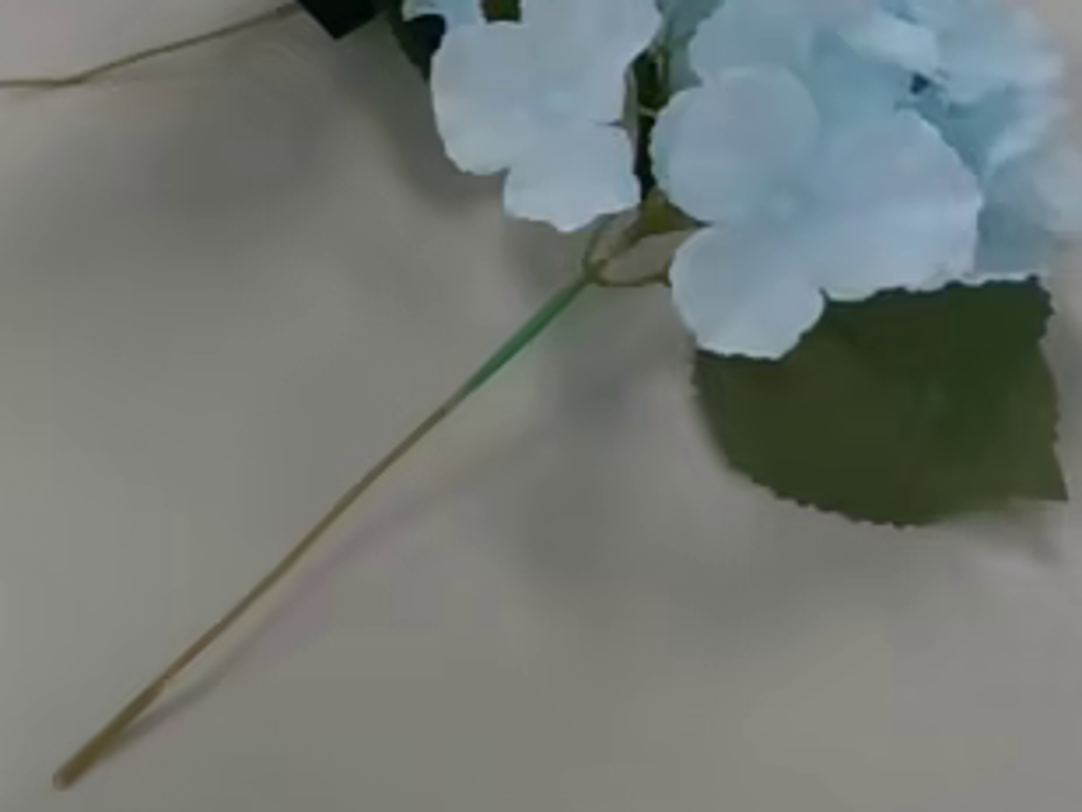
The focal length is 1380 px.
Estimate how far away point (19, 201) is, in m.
0.537
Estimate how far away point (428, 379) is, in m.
0.408
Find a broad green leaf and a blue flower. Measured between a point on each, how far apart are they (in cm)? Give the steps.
Broad green leaf: at (964, 397), depth ≈ 32.6 cm
Blue flower: at (548, 103), depth ≈ 30.8 cm
Difference in the image plane ≈ 12.0 cm
Depth difference = 32.6 − 30.8 = 1.8 cm
Total distance = √(difference in the image plane² + depth difference²) = √(12.0² + 1.8²) = 12.1 cm
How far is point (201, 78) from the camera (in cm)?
53.0
